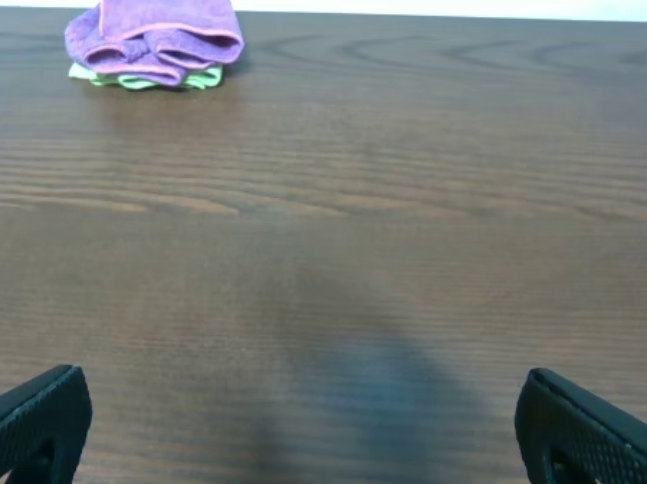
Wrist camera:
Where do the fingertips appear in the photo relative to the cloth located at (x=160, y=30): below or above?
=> below
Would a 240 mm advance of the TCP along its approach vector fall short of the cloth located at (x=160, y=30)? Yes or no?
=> yes
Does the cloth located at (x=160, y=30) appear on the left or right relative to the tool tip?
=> left
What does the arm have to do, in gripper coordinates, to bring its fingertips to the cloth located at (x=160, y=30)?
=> 118 mm to the left, then 48 mm up, then 355 mm forward
